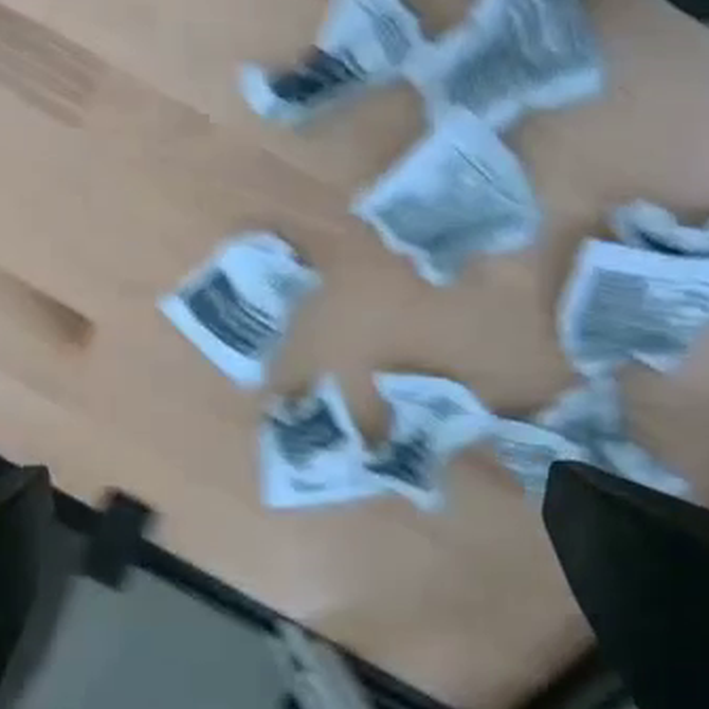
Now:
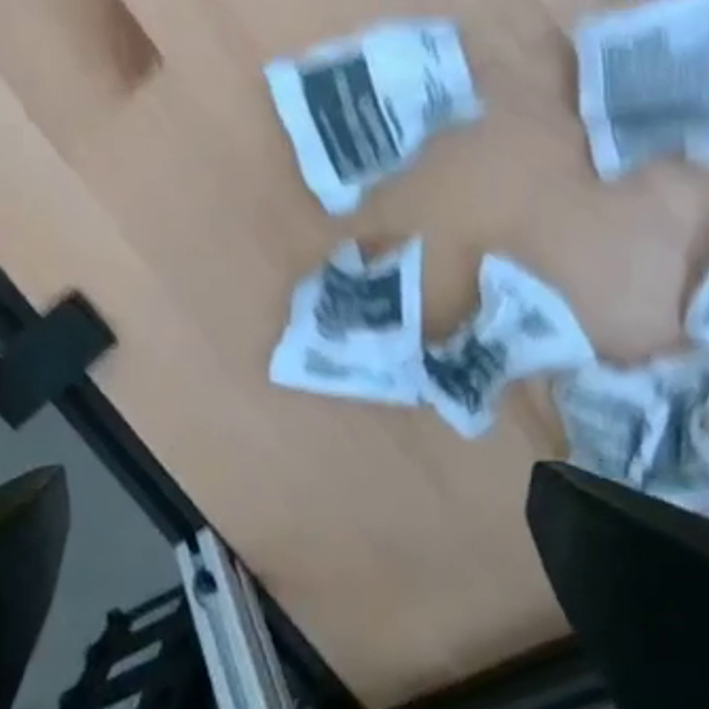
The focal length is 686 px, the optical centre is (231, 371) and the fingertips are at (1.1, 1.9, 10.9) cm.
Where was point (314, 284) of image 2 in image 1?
[267, 433]
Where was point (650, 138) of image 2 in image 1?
[455, 250]
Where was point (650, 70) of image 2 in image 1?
[418, 215]
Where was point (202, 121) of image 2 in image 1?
[135, 350]
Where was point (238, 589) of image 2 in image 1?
[325, 660]
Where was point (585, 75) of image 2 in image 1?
[378, 230]
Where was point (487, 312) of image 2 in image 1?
[394, 418]
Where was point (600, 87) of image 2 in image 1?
[393, 235]
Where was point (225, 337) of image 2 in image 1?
[229, 486]
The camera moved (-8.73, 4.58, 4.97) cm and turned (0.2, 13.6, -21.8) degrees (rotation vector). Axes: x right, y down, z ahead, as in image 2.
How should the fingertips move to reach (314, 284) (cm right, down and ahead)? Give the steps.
In image 1: (267, 433)
Lens distortion: small
Corrected for the turn = (267, 433) rotated by (-0.2, -13.6, 21.8) degrees = (80, 415)
Shift in x = 80 − 314 = -234 px
Pixels from centre = 80 − 231 = -151 px
Depth = (focal length × move right − pixels from centre × move ahead) / shift = (686 × (-8.73) − (-151) × 4.97) / (-234) = (-5988.78 − (-750.47)) / (-234) = -5238.31 / (-234) = 22.4 cm
Right of the camera = (x − centre x) × depth / focal length = (314 − 231) × 22.4 / 686 = 2.7 cm
Down from the camera = (y − centre y) × depth / focal length = (284 − 371) × 22.4 / 686 = -2.8 cm
From the fingertips = (right, down, depth) − fingertips = (2.7, -2.8, 22.4) − (1.1, 1.9, 10.9) = (1.6, -4.7, 11.5) cm
Would the fingertips close on that exact spot? no
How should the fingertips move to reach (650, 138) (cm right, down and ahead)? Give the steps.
In image 1: (455, 250)
Lens distortion: small
Corrected for the turn = (455, 250) rotated by (-0.2, -13.6, 21.8) degrees = (315, 316)
Shift in x = 315 − 650 = -335 px
Pixels from centre = 315 − 231 = 84 px
Depth = (focal length × move right − pixels from centre × move ahead) / shift = (686 × (-8.73) − 84 × 4.97) / (-335) = (-5988.78 − 417.48) / (-335) = -6406.26 / (-335) = 19.1 cm
Right of the camera ≈ 11.8 cm
Down from the camera ≈ -6.6 cm
From the fingertips = (right, down, depth) − fingertips = (11.8, -6.6, 19.1) − (1.1, 1.9, 10.9) = (10.7, -8.5, 8.2) cm
Would the fingertips close on that exact spot? no
